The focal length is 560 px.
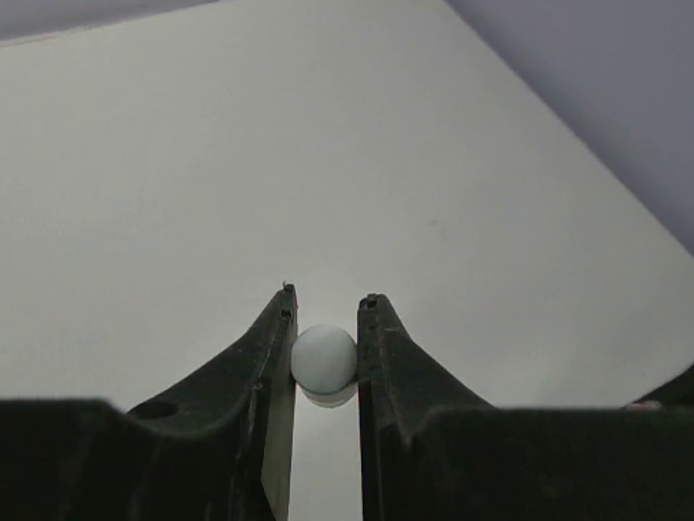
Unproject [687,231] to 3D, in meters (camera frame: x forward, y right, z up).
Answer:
(0.793, 0.494, 0.041)

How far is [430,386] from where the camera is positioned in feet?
0.28

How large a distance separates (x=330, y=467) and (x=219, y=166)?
0.986 ft

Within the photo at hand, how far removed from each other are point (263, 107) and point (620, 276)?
0.49m

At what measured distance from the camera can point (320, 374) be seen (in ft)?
0.40

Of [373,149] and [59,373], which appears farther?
[373,149]

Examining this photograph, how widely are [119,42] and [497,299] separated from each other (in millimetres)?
488

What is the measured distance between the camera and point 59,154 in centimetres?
49.7

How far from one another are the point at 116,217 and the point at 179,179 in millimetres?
71

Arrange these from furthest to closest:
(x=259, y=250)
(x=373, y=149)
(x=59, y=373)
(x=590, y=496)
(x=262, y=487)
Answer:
(x=373, y=149)
(x=259, y=250)
(x=59, y=373)
(x=262, y=487)
(x=590, y=496)

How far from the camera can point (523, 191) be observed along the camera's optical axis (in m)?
0.71

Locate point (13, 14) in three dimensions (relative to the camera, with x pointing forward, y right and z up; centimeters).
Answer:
(51.8, -31.4, 23.1)

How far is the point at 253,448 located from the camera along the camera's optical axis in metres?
0.07

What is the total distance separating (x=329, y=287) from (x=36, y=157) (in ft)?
0.93

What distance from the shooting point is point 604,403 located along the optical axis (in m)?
0.59

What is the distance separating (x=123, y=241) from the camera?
1.576ft

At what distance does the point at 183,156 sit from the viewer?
0.55 metres

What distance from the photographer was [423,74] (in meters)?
0.75

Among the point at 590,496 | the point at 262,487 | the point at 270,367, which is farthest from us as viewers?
the point at 270,367

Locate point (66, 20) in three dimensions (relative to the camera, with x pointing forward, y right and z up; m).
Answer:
(0.561, -0.286, 0.245)

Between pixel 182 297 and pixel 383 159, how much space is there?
288 millimetres

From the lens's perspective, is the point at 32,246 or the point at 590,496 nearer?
the point at 590,496

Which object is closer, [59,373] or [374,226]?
[59,373]
